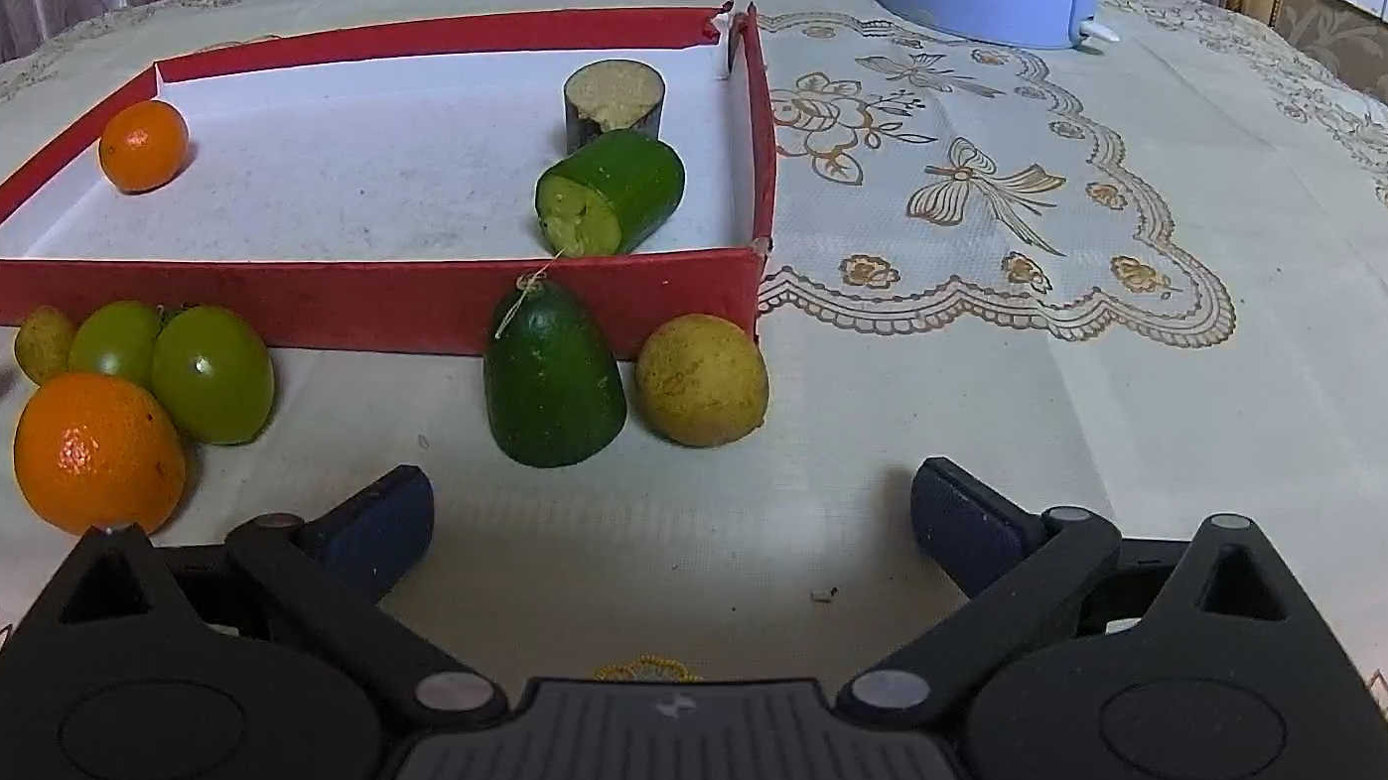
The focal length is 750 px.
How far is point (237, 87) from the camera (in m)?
0.326
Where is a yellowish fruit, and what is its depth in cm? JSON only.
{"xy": [703, 382], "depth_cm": 15.3}
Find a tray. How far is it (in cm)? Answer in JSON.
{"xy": [363, 301], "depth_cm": 17.3}
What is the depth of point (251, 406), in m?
0.158
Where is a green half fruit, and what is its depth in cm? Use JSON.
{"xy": [554, 390], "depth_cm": 15.0}
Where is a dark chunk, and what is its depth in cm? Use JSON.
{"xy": [614, 102], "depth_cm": 24.1}
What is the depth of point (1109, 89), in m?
0.348
